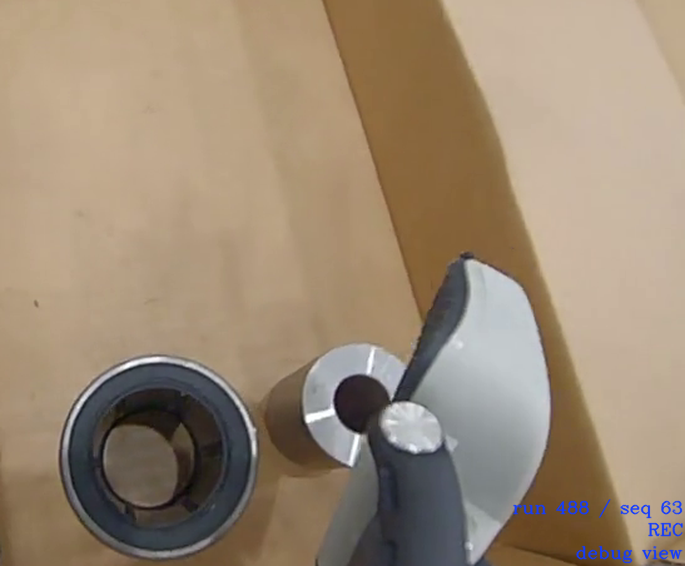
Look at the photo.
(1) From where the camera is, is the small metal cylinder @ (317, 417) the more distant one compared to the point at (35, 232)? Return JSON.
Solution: {"result": false}
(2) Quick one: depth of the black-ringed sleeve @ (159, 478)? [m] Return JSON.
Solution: {"result_m": 0.205}
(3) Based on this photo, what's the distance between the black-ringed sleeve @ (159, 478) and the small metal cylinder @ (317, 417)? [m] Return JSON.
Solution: {"result_m": 0.068}
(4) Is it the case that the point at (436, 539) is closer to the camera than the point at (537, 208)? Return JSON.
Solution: {"result": true}
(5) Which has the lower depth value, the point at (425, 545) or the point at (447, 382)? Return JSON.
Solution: {"result": "point at (425, 545)"}
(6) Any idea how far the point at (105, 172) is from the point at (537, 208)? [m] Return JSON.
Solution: {"result_m": 0.161}
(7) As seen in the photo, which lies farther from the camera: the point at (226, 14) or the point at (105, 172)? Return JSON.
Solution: {"result": "point at (226, 14)"}
